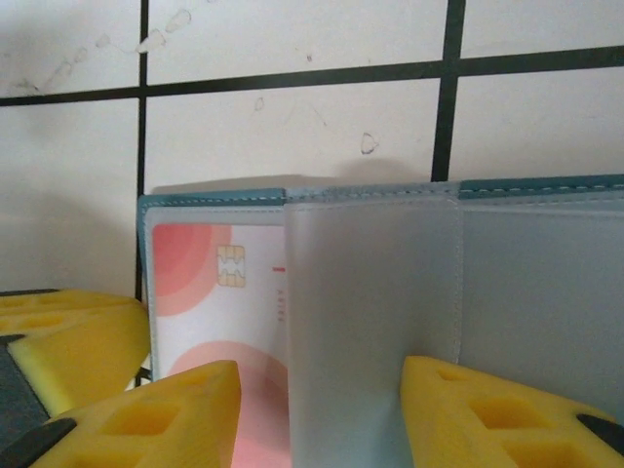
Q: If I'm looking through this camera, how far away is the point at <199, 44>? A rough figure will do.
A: Around 5 inches
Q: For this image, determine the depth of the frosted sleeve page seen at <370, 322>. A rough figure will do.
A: Around 3 inches
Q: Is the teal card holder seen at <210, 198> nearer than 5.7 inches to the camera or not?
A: Yes
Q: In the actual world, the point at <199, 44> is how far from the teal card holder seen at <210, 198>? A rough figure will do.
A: Around 2 inches
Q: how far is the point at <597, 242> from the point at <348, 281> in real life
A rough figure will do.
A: Around 2 inches
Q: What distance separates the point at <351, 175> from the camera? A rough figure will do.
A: Around 4 inches
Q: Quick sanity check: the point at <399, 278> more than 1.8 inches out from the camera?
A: Yes
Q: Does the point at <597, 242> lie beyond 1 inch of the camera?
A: Yes
